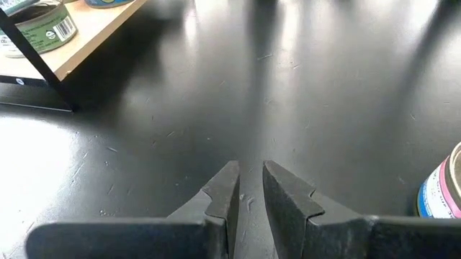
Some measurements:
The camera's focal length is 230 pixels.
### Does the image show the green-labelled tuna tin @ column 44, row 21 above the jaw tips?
Yes.

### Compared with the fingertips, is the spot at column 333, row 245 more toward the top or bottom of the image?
The spot at column 333, row 245 is nearer the bottom of the image than the fingertips.

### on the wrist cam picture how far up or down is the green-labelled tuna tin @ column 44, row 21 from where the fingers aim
0.08 metres up in the tool frame.

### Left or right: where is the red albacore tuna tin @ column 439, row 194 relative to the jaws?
That's right.

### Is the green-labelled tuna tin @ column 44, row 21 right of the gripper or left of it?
Should be left.

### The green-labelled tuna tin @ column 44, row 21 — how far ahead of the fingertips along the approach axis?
The green-labelled tuna tin @ column 44, row 21: 0.17 metres.

